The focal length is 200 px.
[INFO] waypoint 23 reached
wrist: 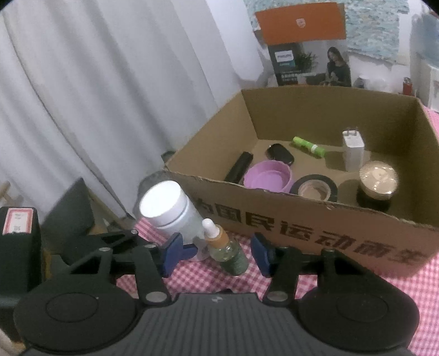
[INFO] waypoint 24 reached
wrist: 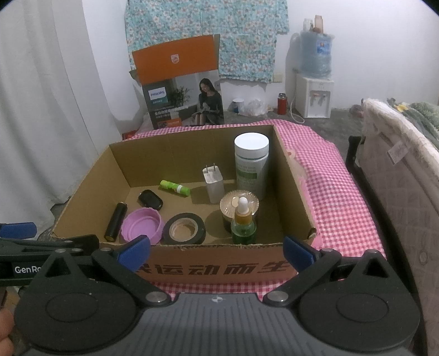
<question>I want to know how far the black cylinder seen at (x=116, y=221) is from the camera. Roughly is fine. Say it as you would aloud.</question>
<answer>three hundred twenty-eight millimetres</answer>
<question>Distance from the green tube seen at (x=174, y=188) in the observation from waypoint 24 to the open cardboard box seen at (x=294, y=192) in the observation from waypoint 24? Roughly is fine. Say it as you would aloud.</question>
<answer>two hundred twenty-eight millimetres</answer>
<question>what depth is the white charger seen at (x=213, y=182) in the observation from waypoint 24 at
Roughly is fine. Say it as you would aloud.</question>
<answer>three hundred thirty millimetres</answer>
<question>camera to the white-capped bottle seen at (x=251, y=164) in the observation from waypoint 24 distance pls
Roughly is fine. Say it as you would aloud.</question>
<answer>two hundred ninety-nine millimetres</answer>
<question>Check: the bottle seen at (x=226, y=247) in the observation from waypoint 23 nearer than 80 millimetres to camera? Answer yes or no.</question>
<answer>no</answer>
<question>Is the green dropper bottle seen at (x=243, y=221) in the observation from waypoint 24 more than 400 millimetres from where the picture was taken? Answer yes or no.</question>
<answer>no</answer>
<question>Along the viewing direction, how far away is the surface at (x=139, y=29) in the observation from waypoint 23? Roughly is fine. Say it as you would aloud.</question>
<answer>nine hundred twenty-four millimetres</answer>
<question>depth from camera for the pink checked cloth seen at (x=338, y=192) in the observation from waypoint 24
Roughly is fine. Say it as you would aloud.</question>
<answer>three hundred twenty-eight millimetres</answer>
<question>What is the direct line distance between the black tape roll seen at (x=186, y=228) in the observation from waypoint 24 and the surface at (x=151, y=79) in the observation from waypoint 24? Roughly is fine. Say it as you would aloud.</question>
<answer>nine hundred seventy millimetres</answer>
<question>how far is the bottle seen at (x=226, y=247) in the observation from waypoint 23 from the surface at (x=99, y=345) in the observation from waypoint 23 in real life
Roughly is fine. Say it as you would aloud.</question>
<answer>one hundred seventy-one millimetres</answer>
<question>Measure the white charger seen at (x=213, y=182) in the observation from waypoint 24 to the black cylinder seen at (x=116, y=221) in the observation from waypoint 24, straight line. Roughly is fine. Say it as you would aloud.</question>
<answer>one hundred eighty-four millimetres</answer>
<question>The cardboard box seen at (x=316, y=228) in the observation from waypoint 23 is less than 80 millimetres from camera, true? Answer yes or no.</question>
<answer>no</answer>
